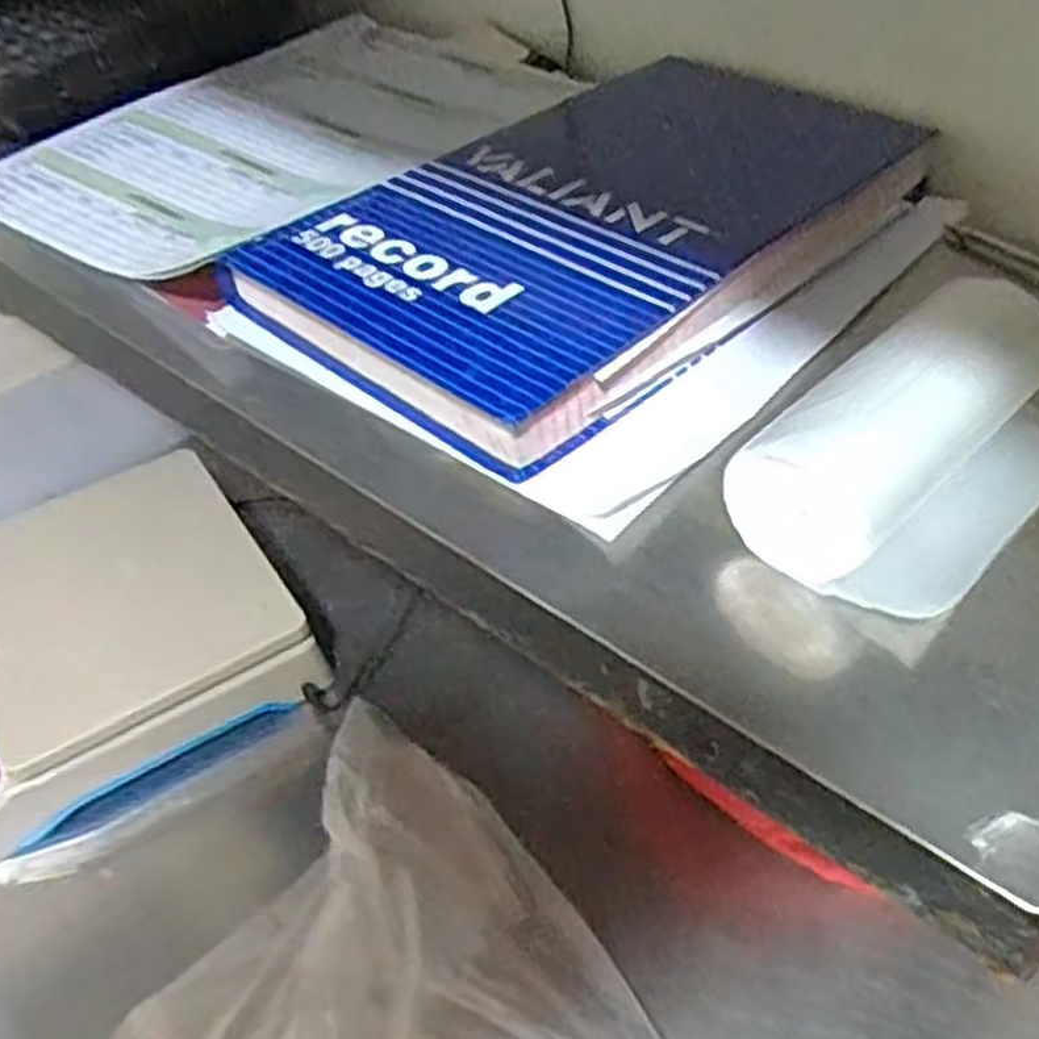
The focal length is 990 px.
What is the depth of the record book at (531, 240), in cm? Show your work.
Edges: (360, 379), (923, 125)
Actual size ≈ 27.6 cm
Size in the image = sqrt((923 - 360)^2 + (379 - 125)^2) = 618 px
Distance = focal length * actual size / size in the image = 990 * 27.6 / 618 = 44.2 cm
